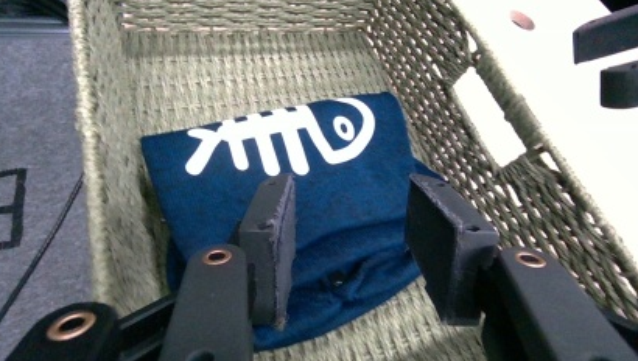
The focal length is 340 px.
Query: Please report the distance between the lens and the cloth at (288, 137). I need it in millimeters. Tell me briefly.
Result: About 242 millimeters.
Query: What is the Euclidean distance between the spot at (2, 136) and the cloth at (288, 137), in millimeters? Tell me briefly.
Result: Estimated: 1031 millimeters.
Query: Would the spot at (350, 86) be more than 600 millimeters from the camera in this shot? Write 1 for yes and 0 for no.
Result: 0
Query: Compute the depth of the spot at (470, 330) in camera coordinates. I need it in millimeters. Tell me briefly.
Result: Around 265 millimeters.
Query: What's the distance to the spot at (374, 171) from the camera position, in millimeters? Tell me briefly.
Result: Looks like 260 millimeters.
Query: Tell me the distance between the camera and the spot at (464, 133). I need it in millimeters. Tell me briefly.
Result: Its depth is about 283 millimeters.
Query: Quick one: depth of the spot at (285, 336), in millimeters? Tell me briefly.
Result: It's about 194 millimeters away.
